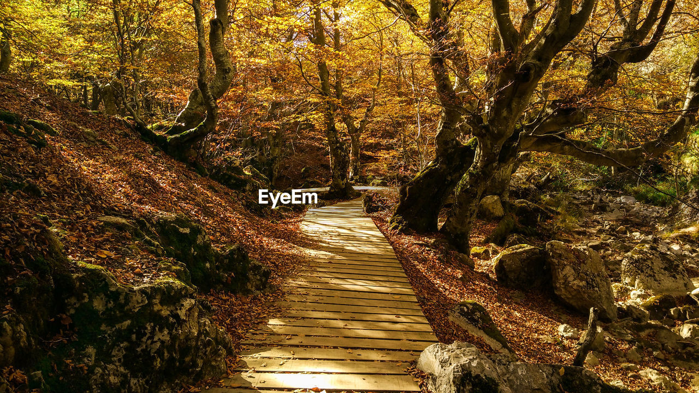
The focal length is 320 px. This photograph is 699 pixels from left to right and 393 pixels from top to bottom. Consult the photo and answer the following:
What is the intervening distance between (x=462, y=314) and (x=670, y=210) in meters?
14.6

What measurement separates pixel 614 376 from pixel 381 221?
7.27 metres

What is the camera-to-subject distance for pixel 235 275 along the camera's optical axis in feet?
15.8

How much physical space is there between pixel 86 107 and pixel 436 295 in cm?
1008

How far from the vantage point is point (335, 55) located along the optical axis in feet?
42.5

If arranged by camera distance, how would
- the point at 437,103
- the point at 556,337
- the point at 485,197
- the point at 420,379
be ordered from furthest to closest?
the point at 485,197, the point at 437,103, the point at 556,337, the point at 420,379

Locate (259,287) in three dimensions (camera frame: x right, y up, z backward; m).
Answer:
(-1.40, -1.43, -4.99)

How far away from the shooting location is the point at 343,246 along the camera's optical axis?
778 cm

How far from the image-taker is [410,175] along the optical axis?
47.9 feet

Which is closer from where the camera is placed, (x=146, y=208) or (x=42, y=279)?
(x=42, y=279)

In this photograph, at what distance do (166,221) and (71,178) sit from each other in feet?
3.84

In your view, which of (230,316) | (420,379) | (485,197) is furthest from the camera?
(485,197)

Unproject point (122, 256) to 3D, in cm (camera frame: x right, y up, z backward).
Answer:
(-222, -59, -313)

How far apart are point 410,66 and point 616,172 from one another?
1474 centimetres

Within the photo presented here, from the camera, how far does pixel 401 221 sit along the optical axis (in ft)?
31.7

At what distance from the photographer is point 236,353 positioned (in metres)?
3.46

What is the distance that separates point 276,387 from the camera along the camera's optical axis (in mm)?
2992

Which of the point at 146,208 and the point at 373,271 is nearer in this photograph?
the point at 146,208

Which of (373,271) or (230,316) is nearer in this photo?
(230,316)

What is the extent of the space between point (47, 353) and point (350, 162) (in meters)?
21.2

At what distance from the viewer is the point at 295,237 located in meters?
8.17

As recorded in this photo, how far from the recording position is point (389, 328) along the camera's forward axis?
428 cm

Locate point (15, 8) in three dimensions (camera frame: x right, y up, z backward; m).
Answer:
(-9.75, 5.48, -9.32)
